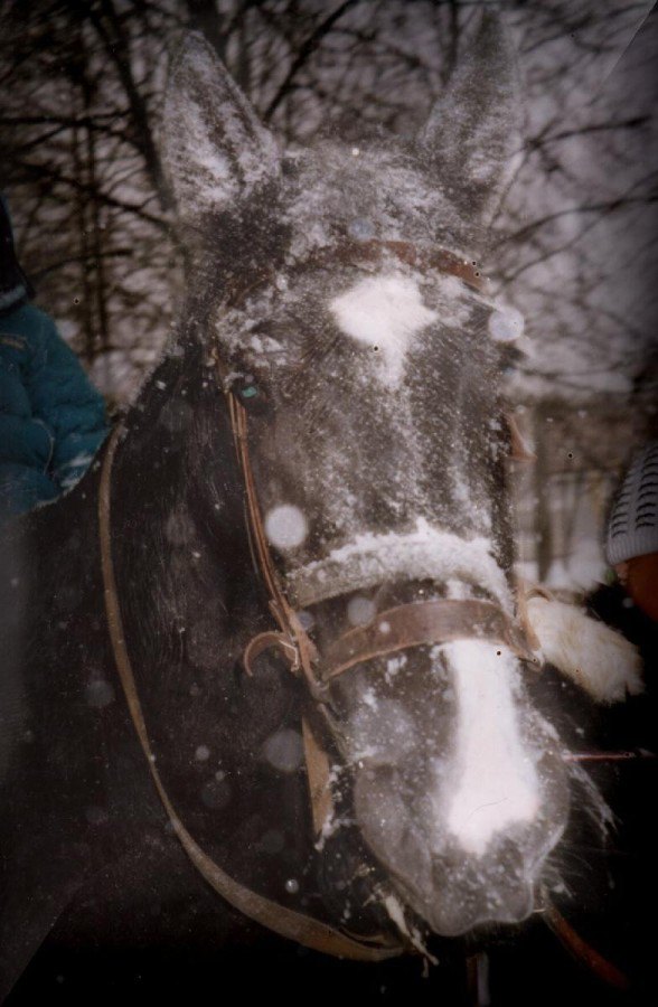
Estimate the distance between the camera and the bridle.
Close to 17.4 in.
